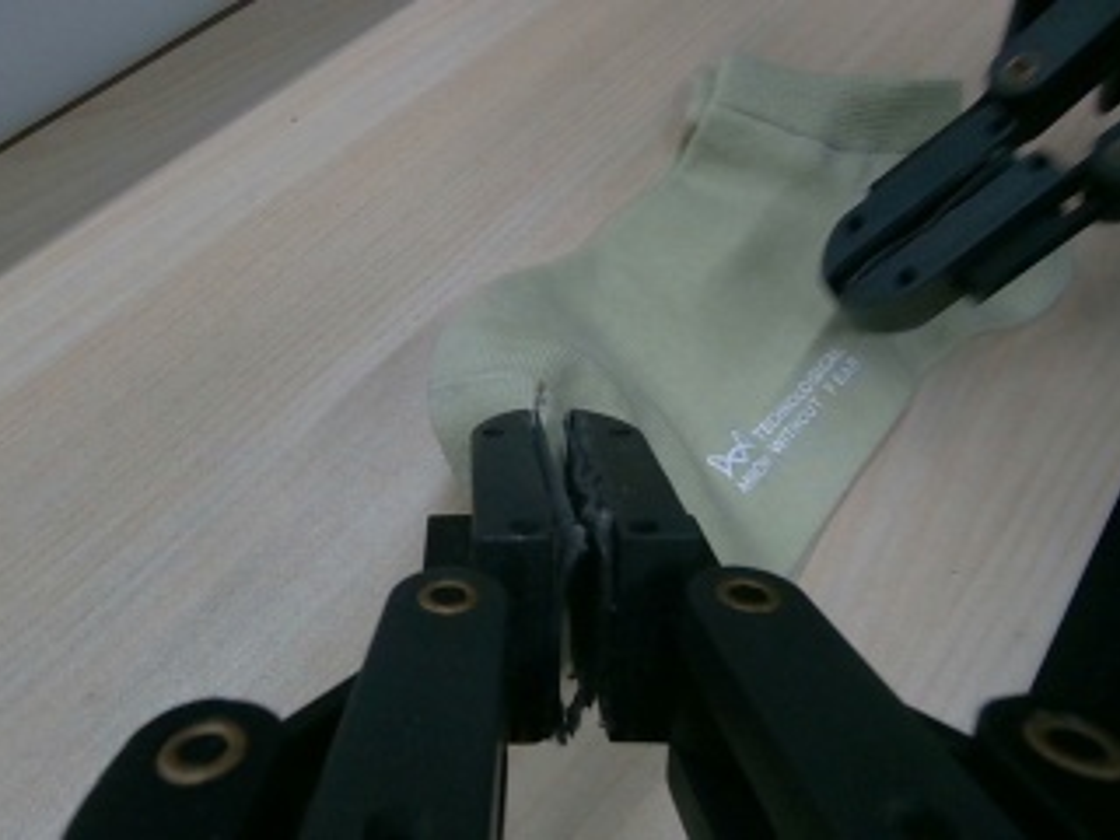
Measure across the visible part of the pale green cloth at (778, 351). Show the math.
True size ~ 8.2 cm
Edges: (630, 203), (873, 446)
Apparent size = sqrt((873 - 630)**2 + (446 - 203)**2) = 344 px
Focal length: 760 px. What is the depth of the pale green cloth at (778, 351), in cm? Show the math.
Distance from the camera = focal length * true size / apparent size = 760 * 8.2 / 344 = 18.1 cm
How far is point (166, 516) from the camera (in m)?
0.146
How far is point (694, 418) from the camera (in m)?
0.165
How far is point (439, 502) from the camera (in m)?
0.152
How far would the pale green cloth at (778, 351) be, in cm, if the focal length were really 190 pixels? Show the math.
Distance from the camera = focal length * true size / apparent size = 190 * 8.2 / 344 = 4.5 cm
